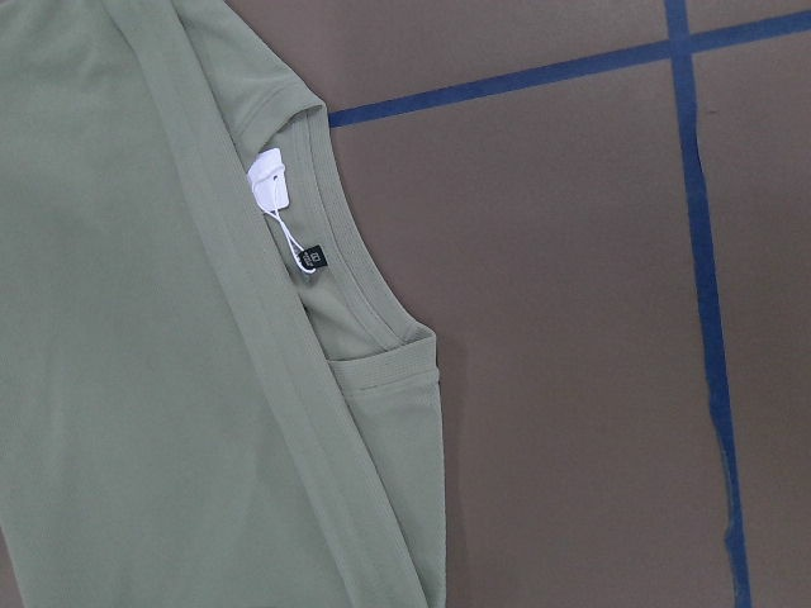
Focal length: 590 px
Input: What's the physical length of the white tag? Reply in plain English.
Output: Maybe 3.7 cm.
